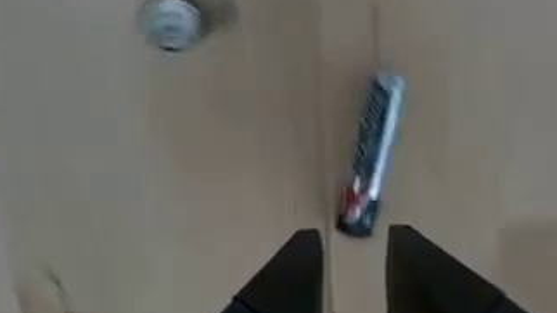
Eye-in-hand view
how far should the hand go to the side and up or down to be in front of the battery at (x=381, y=116)
In cm, please. Reply in plain English.

Shift it 1.3 centimeters to the right and 1.6 centimeters up.

How far should I advance the hand so its fingertips are level with the battery at (x=381, y=116)? In cm, please. Reply in plain English.

3.9 centimeters more.

